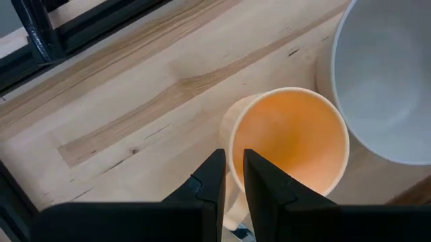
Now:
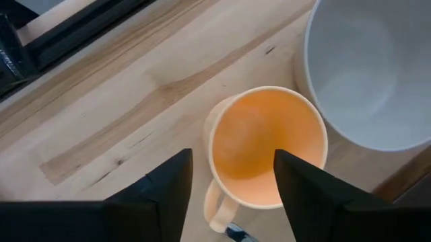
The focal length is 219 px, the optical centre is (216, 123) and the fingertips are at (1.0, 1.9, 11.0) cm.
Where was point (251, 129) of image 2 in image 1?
[268, 129]
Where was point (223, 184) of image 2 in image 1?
[240, 182]
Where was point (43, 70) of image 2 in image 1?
[69, 55]
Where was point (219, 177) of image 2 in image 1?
[237, 175]
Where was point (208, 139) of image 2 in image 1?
[229, 136]
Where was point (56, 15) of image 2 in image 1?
[84, 2]
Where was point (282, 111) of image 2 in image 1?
[303, 113]
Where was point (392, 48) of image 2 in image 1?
[419, 60]
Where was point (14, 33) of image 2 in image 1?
[46, 17]
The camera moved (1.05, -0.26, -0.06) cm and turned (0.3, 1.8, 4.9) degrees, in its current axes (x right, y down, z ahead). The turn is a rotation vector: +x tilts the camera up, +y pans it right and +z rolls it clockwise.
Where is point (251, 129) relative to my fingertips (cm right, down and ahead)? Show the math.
In image 1: (268, 129)
Lens distortion: small
Corrected for the turn = (268, 129) rotated by (-0.3, -1.8, -4.9) degrees = (261, 126)
Parallax in x = 261 - 251 = 10 px
Pixels from centre = 261 - 216 = 45 px
Depth = (focal length * move right - pixels from centre * move ahead) / parallax = (219 * 1.05 - 45 * (-0.06)) / 10 = (229.95 - (-2.7)) / 10 = 232.65 / 10 = 23.3 cm
Right of the camera = (x - centre x) * depth / focal length = (251 - 216) * 23.3 / 219 = 3.7 cm
Down from the camera = (y - centre y) * depth / focal length = (129 - 123) * 23.3 / 219 = 0.6 cm
Offset = (right, down, depth) - fingertips = (3.7, 0.6, 23.3) - (1.0, 1.9, 11.0) = (2.7, -1.3, 12.3) cm
Is that point where the fingertips would close? no
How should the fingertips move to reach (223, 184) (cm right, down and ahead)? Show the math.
In image 1: (240, 182)
Lens distortion: small
Corrected for the turn = (240, 182) rotated by (-0.3, -1.8, -4.9) degrees = (238, 181)
Parallax in x = 238 - 223 = 15 px
Pixels from centre = 238 - 216 = 22 px
Depth = (focal length * move right - pixels from centre * move ahead) / parallax = (219 * 1.05 - 22 * (-0.06)) / 15 = (229.95 - (-1.32)) / 15 = 231.27 / 15 = 15.4 cm
Right of the camera = (x - centre x) * depth / focal length = (223 - 216) * 15.4 / 219 = 0.5 cm
Down from the camera = (y - centre y) * depth / focal length = (184 - 123) * 15.4 / 219 = 4.3 cm
Offset = (right, down, depth) - fingertips = (0.5, 4.3, 15.4) - (1.0, 1.9, 11.0) = (-0.5, 2.4, 4.4) cm
Is that point where the fingertips would close? no
